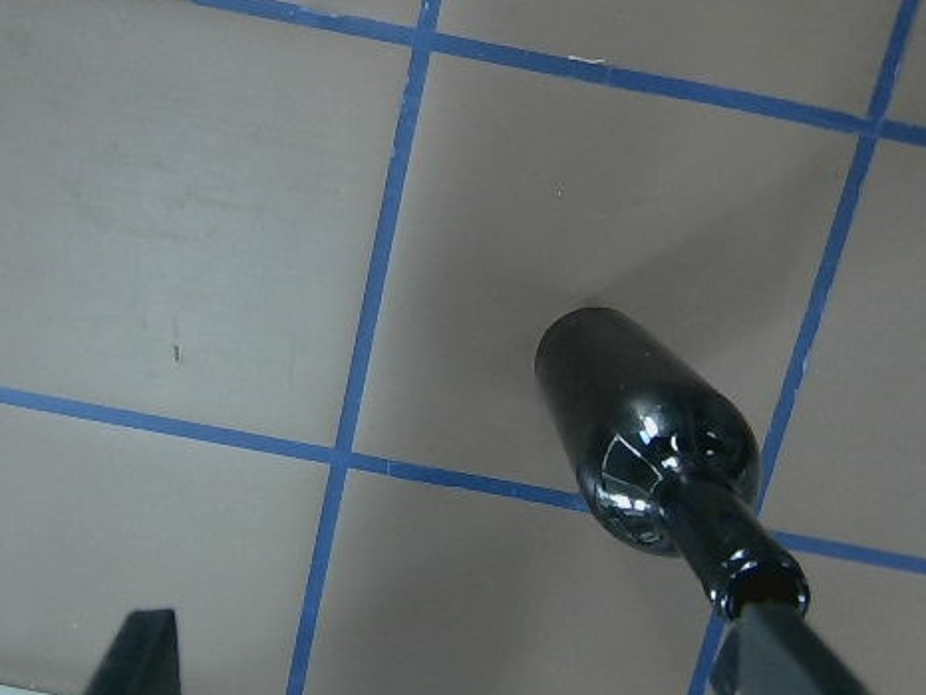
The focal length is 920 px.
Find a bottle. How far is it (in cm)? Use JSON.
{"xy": [664, 457], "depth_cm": 34.6}
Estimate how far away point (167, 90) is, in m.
0.490
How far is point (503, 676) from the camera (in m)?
0.563
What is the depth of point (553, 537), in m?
0.542
